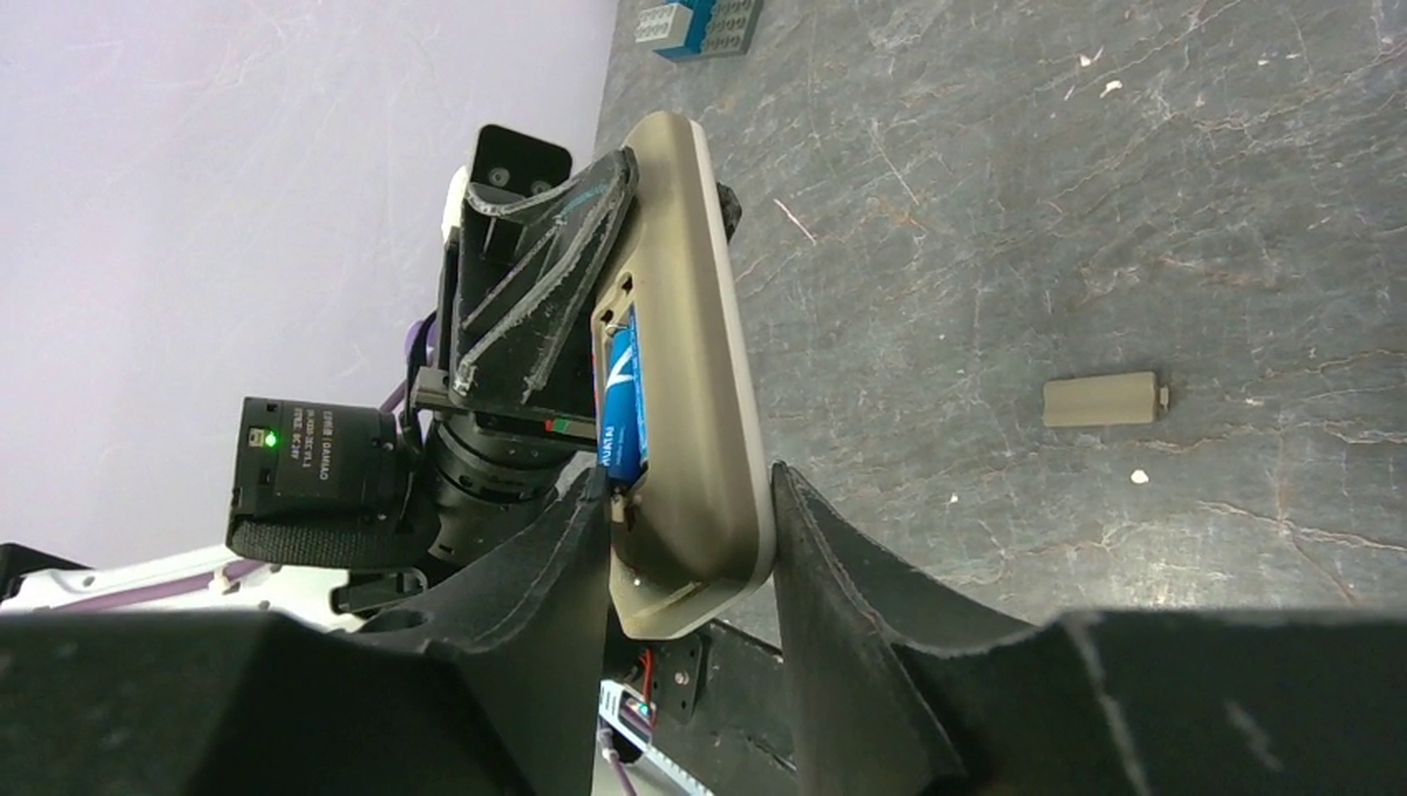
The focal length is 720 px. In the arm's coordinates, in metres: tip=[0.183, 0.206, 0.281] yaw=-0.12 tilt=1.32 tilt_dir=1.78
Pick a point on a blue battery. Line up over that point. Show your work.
Blue battery: at (618, 446)
Spot straight below the gripper: (1193, 539)
Gap right in the picture ≈ -0.011 m
Gap up in the picture ≈ 0.008 m
Picture right, in the arm's axes = (cos(yaw), sin(yaw)) = (cos(-0.12), sin(-0.12)) = (0.993, -0.120)
Picture up, in the arm's axes = (-sin(yaw), cos(yaw)) = (0.120, 0.993)
Move = gap right × picture right + gap up × picture up = -0.011 × (0.993, -0.120) + 0.008 × (0.120, 0.993) = (-0.010, 0.009) m
Goal = tip + move = (0.183, 0.206) + (-0.010, 0.009) = (0.173, 0.215) m
Length of the move = √((-0.010)² + 0.009²) = 0.013 m
Lined up before the move (within 0.02 m)? 0.013 < 0.02, so yes
